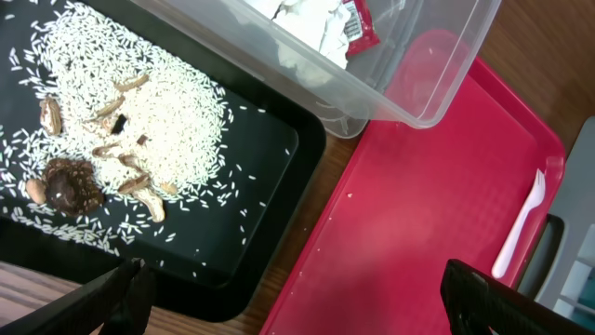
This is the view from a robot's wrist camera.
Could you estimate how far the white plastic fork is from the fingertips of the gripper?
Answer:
43.9 cm
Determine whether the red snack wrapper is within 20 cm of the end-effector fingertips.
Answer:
no
